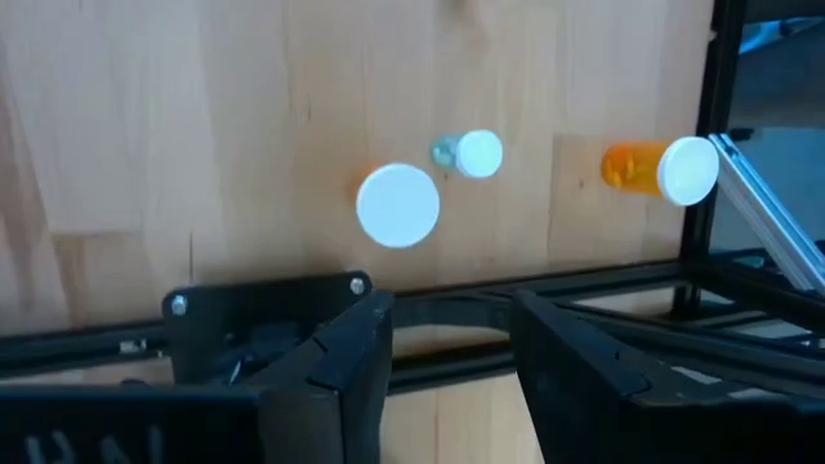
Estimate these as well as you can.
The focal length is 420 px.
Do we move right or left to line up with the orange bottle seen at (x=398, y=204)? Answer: left
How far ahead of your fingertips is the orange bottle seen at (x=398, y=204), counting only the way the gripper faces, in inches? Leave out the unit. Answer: 4.6
